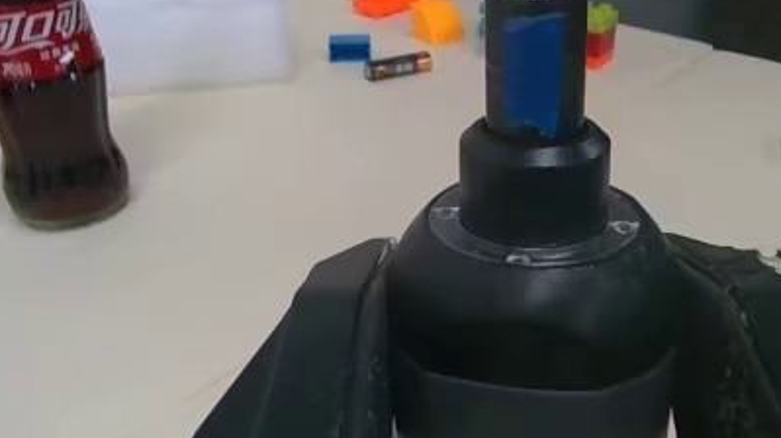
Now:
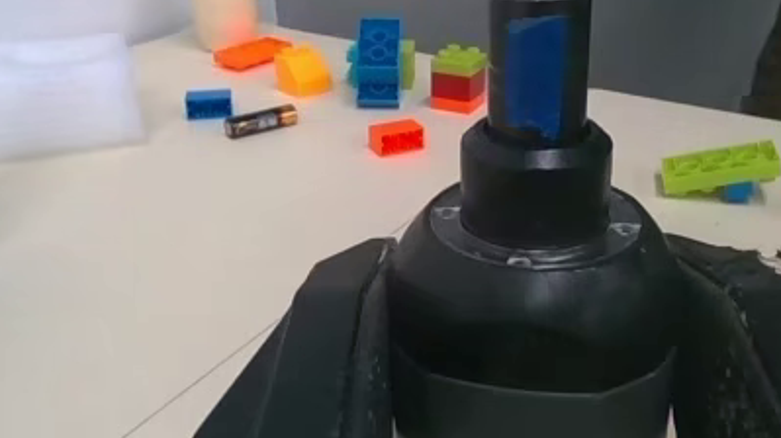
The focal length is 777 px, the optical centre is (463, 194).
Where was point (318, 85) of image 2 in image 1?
[450, 34]
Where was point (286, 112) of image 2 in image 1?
[422, 58]
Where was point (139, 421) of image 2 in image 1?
hidden
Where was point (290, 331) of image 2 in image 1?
on the gripper
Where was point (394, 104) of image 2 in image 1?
hidden
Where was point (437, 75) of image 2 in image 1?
hidden
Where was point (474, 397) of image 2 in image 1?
on the gripper
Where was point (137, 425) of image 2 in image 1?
hidden
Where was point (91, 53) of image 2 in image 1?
out of view
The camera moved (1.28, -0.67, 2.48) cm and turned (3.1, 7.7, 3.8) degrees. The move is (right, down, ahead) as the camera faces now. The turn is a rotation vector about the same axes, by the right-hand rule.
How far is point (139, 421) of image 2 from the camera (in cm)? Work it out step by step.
Same point in image 1: hidden, so can't triangulate
Estimated depth ~ 28.0 cm
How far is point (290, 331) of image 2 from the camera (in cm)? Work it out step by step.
Same point in image 1: it moves with the camera, so can't triangulate
Estimated depth ~ 7.3 cm
